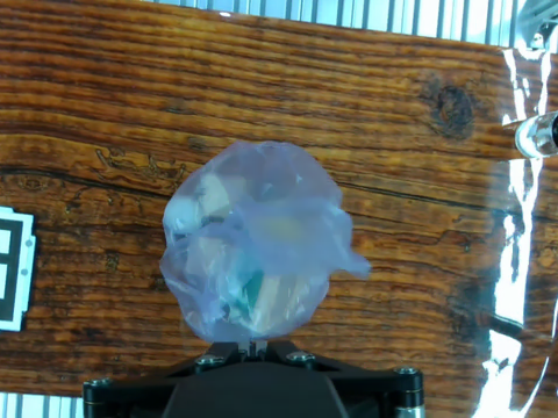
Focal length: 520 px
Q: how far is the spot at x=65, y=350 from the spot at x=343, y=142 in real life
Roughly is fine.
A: 52 centimetres
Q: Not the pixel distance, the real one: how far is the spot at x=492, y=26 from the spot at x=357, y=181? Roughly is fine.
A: 32 centimetres
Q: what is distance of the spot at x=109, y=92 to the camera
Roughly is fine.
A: 77 centimetres
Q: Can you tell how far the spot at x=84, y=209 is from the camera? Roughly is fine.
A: 76 centimetres
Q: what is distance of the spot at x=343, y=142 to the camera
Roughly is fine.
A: 81 centimetres
